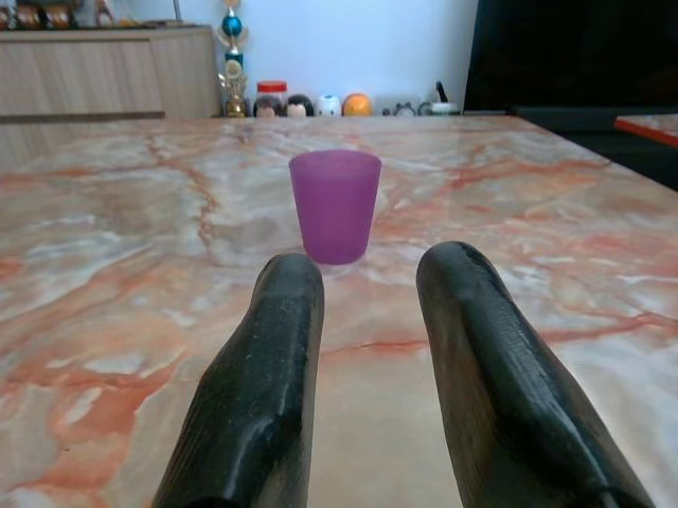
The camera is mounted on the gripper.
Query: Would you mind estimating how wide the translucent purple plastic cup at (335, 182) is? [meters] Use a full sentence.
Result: Width-wise, the translucent purple plastic cup at (335, 182) comes in at 0.061 m.
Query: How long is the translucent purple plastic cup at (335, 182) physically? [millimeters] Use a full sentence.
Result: At its longest, the translucent purple plastic cup at (335, 182) measures roughly 96 mm.
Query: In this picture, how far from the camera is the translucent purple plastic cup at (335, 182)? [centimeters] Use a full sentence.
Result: The distance from the camera to the translucent purple plastic cup at (335, 182) is 31.7 cm.
